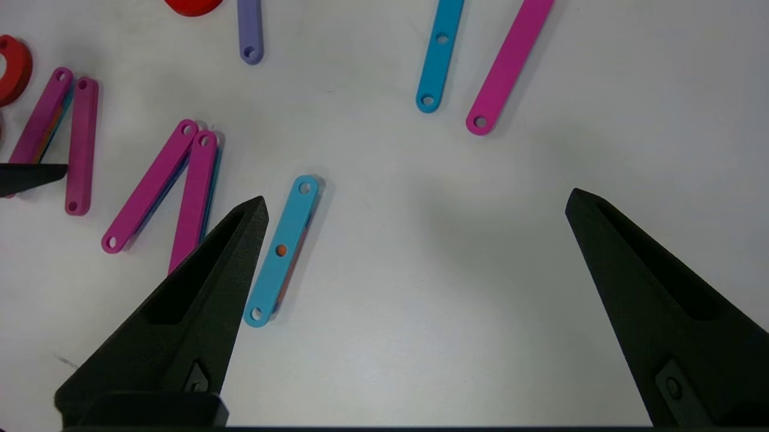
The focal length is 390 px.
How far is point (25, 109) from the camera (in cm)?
37.1
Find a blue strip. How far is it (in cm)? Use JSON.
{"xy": [431, 99], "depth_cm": 29.9}
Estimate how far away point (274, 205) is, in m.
0.31
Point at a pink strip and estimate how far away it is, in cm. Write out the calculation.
Pixel: (161, 171)
Endpoints: (107, 252), (194, 122)
Apparent size = sqrt((194 - 107)^2 + (252 - 122)^2) = 156 px
Real size ≈ 13.0 cm
Depth = focal length * real size / apparent size = 390 * 13.0 / 156 = 32.5 cm
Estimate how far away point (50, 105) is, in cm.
35.2
